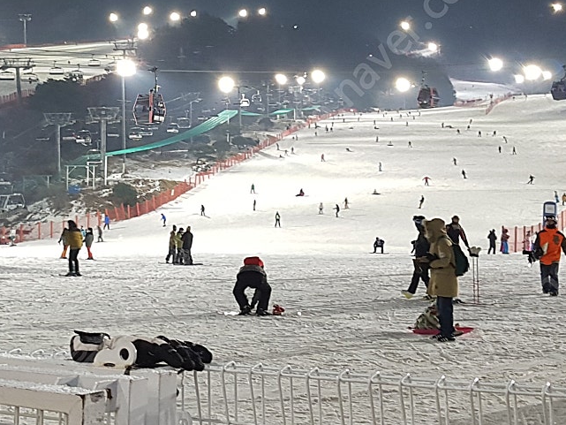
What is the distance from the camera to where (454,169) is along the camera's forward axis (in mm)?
49389

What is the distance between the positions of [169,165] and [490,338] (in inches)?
1927

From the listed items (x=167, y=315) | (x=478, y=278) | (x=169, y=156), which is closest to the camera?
(x=167, y=315)

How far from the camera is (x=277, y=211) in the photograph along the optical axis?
126 ft

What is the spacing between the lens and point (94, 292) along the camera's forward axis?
1620 cm

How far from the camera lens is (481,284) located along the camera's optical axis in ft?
58.8

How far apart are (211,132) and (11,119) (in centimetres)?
1618

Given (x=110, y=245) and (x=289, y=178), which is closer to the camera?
(x=110, y=245)

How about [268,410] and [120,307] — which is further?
[120,307]

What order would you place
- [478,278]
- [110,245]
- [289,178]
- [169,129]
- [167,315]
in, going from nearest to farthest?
[167,315] → [478,278] → [110,245] → [289,178] → [169,129]

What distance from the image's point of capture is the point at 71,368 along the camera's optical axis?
2242mm

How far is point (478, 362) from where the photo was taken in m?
9.24

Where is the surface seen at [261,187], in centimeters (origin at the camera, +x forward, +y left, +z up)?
(4627, 117, 129)

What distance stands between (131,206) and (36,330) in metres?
33.2

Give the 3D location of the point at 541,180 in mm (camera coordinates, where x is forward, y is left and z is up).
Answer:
(46495, -12517, 1683)

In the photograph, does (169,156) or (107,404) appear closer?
(107,404)

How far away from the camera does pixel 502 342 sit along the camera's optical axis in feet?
34.7

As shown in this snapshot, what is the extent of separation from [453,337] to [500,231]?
2411cm

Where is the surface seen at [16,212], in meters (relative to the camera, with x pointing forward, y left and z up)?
(50.95, 15.55, -0.06)

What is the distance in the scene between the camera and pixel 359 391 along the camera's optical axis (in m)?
6.90

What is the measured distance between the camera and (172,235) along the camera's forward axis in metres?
24.1

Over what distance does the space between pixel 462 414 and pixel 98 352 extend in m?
4.50

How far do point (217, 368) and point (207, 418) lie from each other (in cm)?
60
